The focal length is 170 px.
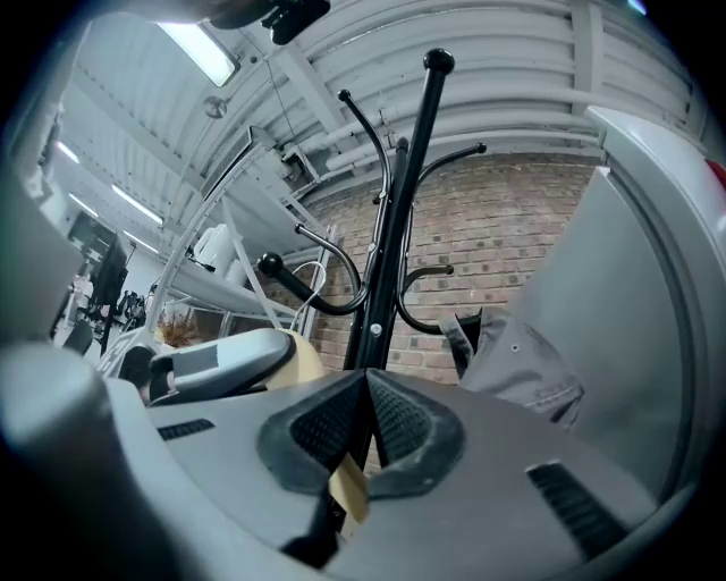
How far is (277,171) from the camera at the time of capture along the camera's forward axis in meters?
1.218

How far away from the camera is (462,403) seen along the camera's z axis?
61 mm

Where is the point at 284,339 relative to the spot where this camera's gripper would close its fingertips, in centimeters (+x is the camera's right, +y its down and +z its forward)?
(-4.7, -1.7, 0.0)

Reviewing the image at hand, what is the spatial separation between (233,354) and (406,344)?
63.3cm

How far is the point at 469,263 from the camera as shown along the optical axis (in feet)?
2.130

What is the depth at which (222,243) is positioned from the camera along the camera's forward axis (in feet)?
2.004

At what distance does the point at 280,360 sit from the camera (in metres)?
0.100

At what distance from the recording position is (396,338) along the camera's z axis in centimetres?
66.9

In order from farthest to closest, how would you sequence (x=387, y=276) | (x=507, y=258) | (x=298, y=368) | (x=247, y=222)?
(x=247, y=222) → (x=507, y=258) → (x=387, y=276) → (x=298, y=368)

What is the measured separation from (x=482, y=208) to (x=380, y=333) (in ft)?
2.933

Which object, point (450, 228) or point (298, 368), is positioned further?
point (450, 228)

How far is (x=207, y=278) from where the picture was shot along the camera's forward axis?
1.504ft

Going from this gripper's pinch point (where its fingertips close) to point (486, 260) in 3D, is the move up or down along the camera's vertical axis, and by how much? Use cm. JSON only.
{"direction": "up", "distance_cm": 15.7}

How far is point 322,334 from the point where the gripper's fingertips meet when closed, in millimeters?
781

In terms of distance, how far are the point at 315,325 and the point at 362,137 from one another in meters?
1.314

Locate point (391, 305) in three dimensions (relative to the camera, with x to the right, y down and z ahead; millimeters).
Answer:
(31, 23, 194)

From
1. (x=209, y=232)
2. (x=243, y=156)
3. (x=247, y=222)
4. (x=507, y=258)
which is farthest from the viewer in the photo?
(x=243, y=156)

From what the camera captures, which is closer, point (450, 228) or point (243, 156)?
point (450, 228)

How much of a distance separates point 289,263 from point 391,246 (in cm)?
113.8

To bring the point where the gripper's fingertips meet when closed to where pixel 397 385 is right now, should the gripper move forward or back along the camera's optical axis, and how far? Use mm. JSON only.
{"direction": "back", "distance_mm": 22}

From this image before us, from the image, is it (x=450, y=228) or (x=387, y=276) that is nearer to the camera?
(x=387, y=276)

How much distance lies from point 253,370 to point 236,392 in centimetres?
2.0

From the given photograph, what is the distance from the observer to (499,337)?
110mm

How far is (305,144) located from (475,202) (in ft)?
4.012

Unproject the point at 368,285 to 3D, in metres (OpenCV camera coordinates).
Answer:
(0.003, 0.000, 0.198)

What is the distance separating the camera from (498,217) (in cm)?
66.0

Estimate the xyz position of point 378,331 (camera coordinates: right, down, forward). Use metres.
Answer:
(0.014, 0.049, 0.179)
